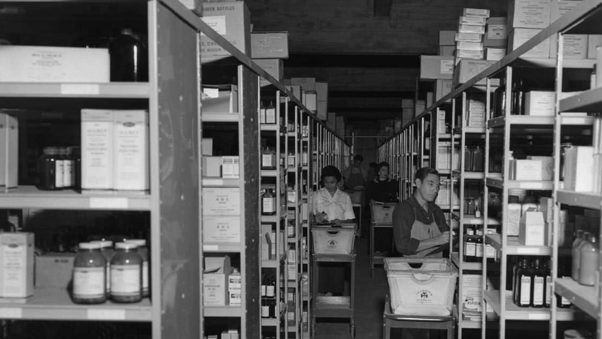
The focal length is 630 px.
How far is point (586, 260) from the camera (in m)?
2.701
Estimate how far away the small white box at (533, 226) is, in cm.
367.6
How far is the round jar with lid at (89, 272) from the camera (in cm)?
233.0
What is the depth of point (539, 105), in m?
3.805
